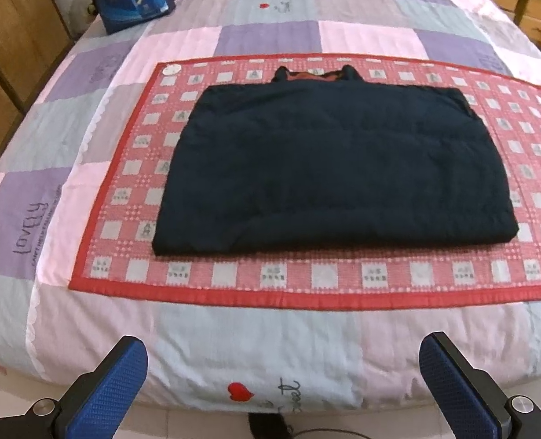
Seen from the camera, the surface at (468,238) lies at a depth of 36 centimeters.
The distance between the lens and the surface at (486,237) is 36 centimeters.
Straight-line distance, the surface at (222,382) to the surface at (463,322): 36 centimeters.
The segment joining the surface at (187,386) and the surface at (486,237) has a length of 51 centimeters.
